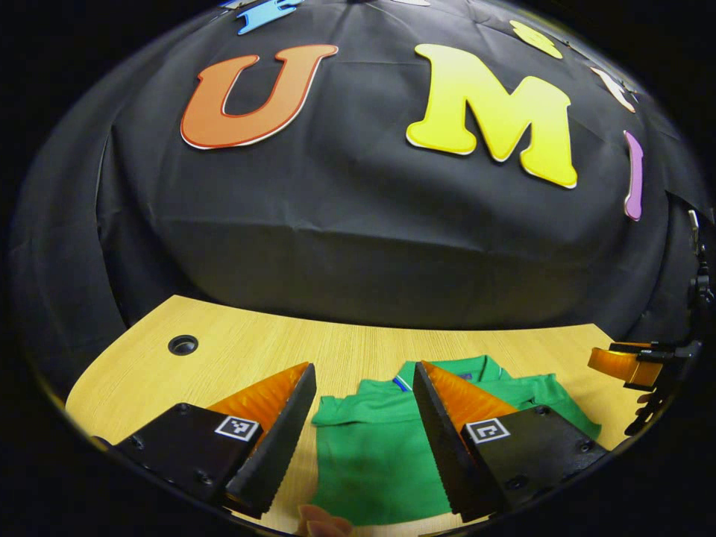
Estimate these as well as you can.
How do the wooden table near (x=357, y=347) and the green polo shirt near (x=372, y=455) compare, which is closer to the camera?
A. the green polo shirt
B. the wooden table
A
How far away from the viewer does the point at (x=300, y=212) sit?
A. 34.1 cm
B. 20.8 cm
A
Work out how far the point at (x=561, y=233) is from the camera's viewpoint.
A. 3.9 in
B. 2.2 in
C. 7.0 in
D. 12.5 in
D
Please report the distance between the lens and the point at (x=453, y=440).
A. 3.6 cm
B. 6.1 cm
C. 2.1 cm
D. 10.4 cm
B
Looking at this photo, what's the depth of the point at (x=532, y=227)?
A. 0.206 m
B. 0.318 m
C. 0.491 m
B
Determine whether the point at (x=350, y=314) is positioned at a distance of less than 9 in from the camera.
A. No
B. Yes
A
